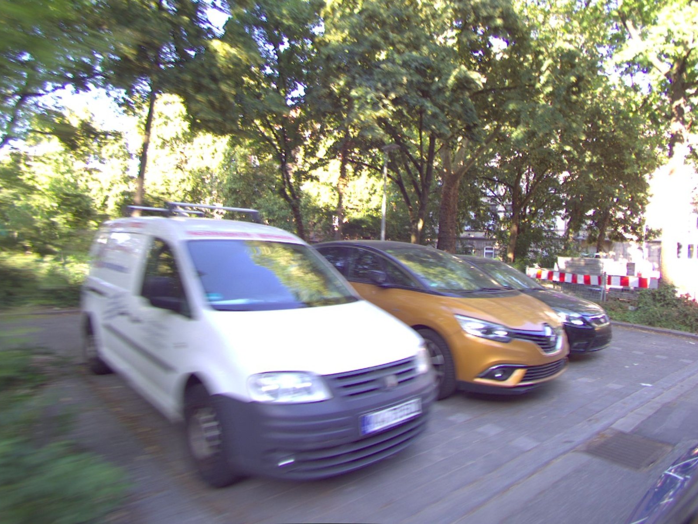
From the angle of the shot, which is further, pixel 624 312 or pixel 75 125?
pixel 624 312

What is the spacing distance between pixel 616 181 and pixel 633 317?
625 inches

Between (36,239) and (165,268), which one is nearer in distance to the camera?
(165,268)

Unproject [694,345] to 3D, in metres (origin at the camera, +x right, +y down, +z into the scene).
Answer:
(6.13, 1.42, 8.00)

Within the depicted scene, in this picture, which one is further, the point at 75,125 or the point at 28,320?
the point at 28,320

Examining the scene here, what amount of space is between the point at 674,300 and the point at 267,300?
1023 centimetres

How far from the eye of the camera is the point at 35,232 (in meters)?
10.4

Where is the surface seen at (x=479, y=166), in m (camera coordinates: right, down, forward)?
(7.08, -5.04, 23.99)

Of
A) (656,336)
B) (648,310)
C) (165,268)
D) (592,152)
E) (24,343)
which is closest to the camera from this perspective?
(165,268)

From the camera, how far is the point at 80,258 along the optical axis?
5.76ft

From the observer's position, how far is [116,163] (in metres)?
42.7

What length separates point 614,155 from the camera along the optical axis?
18.4 metres

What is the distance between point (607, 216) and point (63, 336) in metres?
31.3

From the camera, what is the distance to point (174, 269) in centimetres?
398

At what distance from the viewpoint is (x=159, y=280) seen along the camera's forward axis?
311 centimetres

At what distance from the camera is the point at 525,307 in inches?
181

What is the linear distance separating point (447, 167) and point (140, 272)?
1860cm

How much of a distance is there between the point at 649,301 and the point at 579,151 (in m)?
12.0

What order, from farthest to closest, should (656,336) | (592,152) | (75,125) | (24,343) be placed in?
1. (592,152)
2. (656,336)
3. (24,343)
4. (75,125)

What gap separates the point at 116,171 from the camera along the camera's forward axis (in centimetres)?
4227

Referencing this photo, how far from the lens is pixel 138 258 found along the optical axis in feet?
12.9

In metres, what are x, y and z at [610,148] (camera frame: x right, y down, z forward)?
(12.08, -5.08, 20.58)

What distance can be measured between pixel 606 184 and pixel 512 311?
75.4 feet
